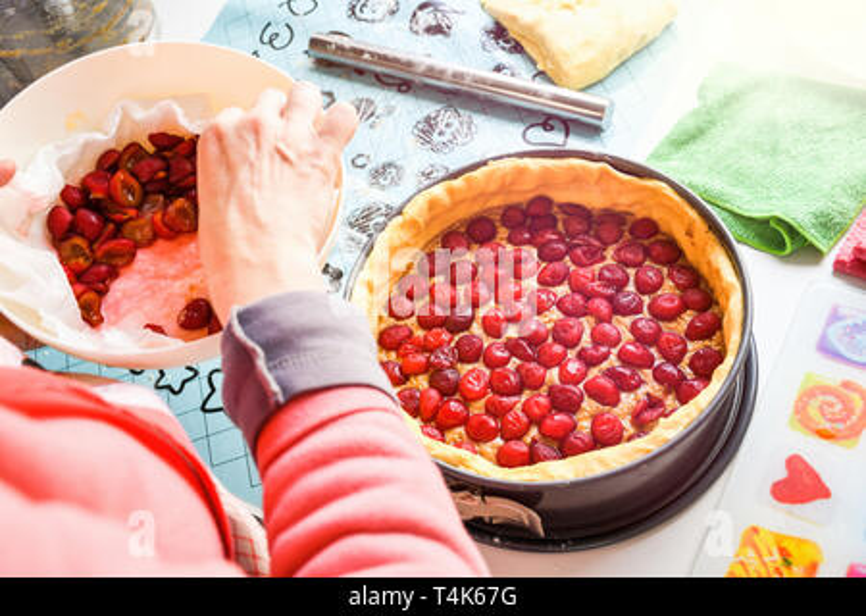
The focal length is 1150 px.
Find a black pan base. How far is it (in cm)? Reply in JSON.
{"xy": [666, 501], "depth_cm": 68.7}
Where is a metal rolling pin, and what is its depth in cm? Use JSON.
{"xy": [462, 77], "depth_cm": 85.8}
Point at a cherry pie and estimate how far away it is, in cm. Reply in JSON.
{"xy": [551, 316], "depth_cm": 75.5}
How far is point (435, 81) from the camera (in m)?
0.867
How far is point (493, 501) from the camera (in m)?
0.657
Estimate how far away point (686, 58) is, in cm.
87.5
